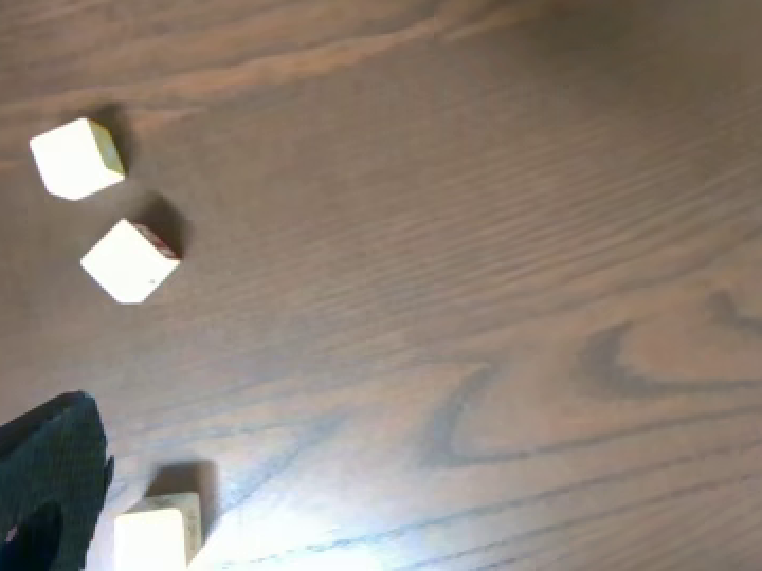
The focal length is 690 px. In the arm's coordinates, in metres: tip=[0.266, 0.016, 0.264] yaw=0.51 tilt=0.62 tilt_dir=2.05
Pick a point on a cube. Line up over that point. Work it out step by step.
Cube: pixel (75, 151)
Where the gripper would land: (418, 358)
Error right in the image ≈ -0.175 m
Error up in the image ≈ 0.103 m
Image right, in the arm's axes = (cos(yaw), sin(yaw)) = (cos(0.51), sin(0.51)) = (0.873, 0.488)
Image up, in the arm's axes = (-sin(yaw), cos(yaw)) = (-0.488, 0.873)
Move = error right × image right + error up × image up = -0.175 × (0.873, 0.488) + 0.103 × (-0.488, 0.873) = (-0.203, 0.005) m
New position = tip + move = (0.266, 0.016) + (-0.203, 0.005) = (0.063, 0.021) m
Distance to move = √((-0.203)² + 0.005²) = 0.203 m
Lined up already (within 0.02 m)? 0.203 ≥ 0.02, so no
